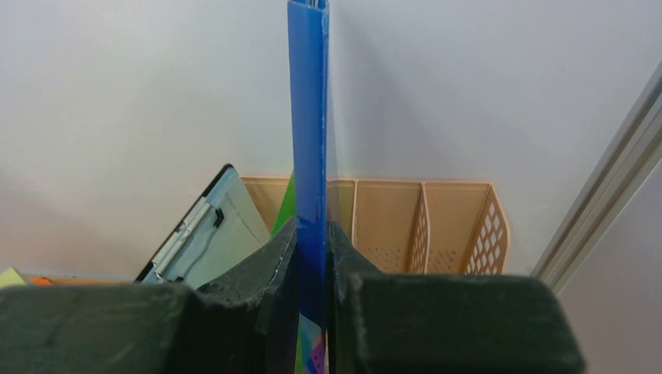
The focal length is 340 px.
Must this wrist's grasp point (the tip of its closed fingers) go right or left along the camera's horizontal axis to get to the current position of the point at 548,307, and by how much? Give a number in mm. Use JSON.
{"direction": "right", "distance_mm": 27}

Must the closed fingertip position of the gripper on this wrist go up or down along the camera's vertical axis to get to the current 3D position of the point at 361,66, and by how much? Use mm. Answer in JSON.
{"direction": "up", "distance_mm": 133}

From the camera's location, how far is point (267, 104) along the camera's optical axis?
0.367m

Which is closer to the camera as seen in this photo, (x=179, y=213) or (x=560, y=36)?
(x=560, y=36)

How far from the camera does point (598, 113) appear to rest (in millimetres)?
327

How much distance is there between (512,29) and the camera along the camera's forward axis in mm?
287

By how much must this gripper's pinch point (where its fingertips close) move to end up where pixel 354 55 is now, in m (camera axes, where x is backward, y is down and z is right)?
(-0.169, -0.142, 0.032)

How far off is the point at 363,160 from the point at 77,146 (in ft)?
1.236

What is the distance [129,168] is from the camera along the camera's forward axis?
457mm

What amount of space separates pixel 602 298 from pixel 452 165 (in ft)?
0.769

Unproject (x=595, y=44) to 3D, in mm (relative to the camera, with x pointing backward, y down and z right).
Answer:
(-286, -122, 231)

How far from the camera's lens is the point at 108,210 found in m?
0.524

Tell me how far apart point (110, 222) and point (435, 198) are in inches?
20.03

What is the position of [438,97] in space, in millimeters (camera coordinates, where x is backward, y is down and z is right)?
(-337, -89, 111)

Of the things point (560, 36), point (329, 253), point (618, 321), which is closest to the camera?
point (329, 253)

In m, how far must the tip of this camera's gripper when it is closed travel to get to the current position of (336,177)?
0.275

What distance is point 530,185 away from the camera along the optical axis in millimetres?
397

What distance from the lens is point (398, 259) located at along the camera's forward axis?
20.24 inches

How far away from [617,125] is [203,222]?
431 millimetres

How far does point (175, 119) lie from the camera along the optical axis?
39.4 cm

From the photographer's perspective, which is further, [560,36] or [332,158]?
[332,158]

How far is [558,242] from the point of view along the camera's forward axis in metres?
0.443

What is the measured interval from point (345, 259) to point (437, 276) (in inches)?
2.37

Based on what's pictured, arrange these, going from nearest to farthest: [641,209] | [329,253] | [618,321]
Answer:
[329,253]
[641,209]
[618,321]

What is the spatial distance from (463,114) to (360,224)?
201mm

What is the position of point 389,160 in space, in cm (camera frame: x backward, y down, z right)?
(-39.8, -2.9, 7.4)

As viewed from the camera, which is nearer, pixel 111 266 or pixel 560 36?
pixel 560 36
